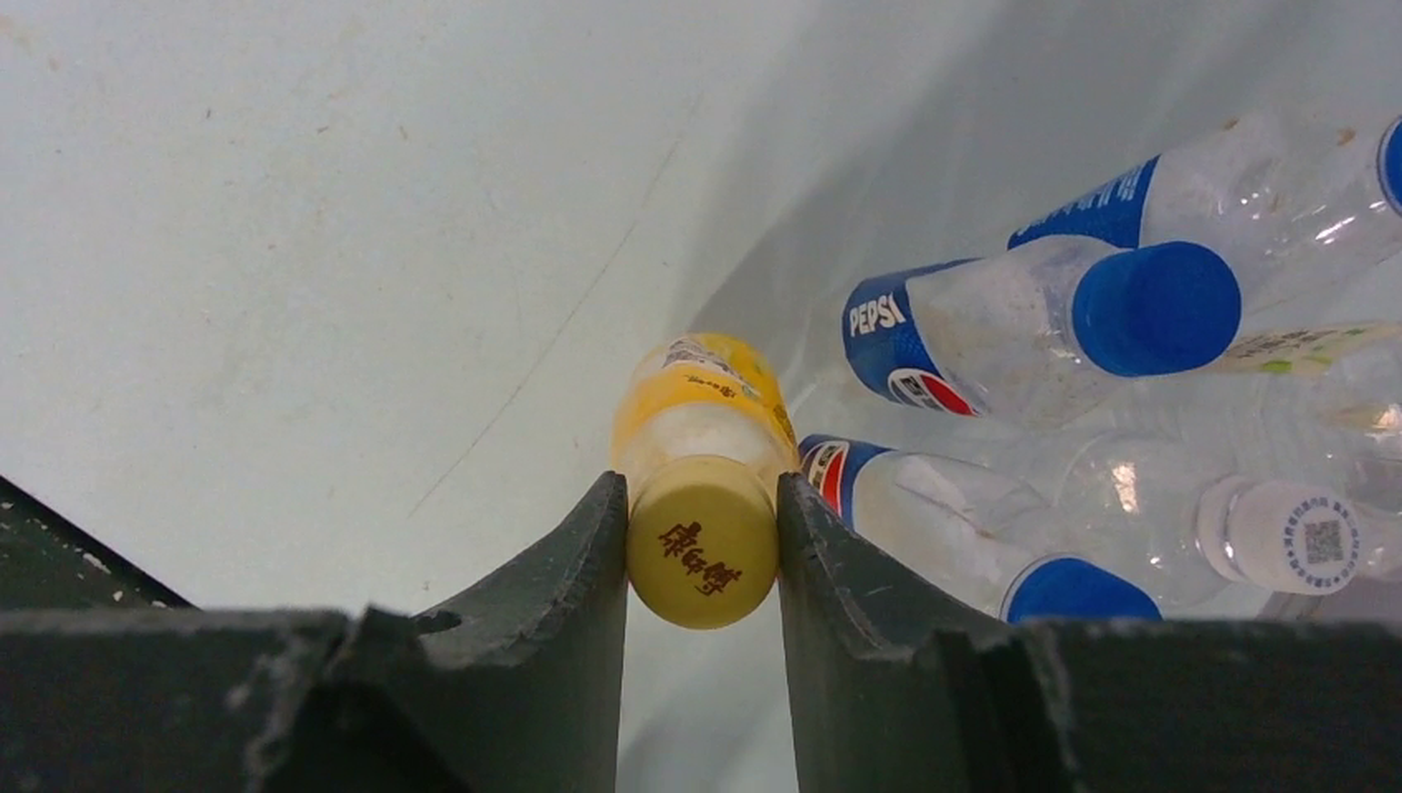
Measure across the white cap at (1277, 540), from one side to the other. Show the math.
Physical size ≈ 2.9 cm
Opposite edges: (1272, 589), (1284, 482)
Size in pixels = √((1284 - 1272)² + (589 - 482)²) = 108 px
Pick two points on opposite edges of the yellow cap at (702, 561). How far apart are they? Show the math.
Physical size ≈ 3.2 cm
Opposite edges: (702, 456), (702, 628)
Size in pixels = 628 - 456 = 172 px
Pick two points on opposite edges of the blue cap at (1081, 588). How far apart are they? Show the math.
Physical size ≈ 2.7 cm
Opposite edges: (1013, 590), (1135, 587)
Size in pixels = √((1135 - 1013)² + (590 - 587)²) = 122 px
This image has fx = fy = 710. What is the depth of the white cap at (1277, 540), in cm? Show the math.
Depth = focal length × physical size / size in pixels = 710 × 2.9 / 108 = 19.1 cm
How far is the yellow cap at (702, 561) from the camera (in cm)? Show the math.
Depth = focal length × physical size / size in pixels = 710 × 3.2 / 172 = 13.2 cm
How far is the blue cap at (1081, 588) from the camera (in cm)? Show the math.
Depth = focal length × physical size / size in pixels = 710 × 2.7 / 122 = 15.7 cm
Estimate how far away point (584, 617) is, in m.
0.09
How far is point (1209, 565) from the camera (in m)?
0.20
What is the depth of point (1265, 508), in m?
0.19
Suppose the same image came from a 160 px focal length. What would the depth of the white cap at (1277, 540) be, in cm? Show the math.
Depth = focal length × physical size / size in pixels = 160 × 2.9 / 108 = 4.3 cm
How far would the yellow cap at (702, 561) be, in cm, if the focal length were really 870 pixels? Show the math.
Depth = focal length × physical size / size in pixels = 870 × 3.2 / 172 = 16.2 cm
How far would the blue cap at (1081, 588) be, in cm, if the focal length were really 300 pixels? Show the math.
Depth = focal length × physical size / size in pixels = 300 × 2.7 / 122 = 6.6 cm
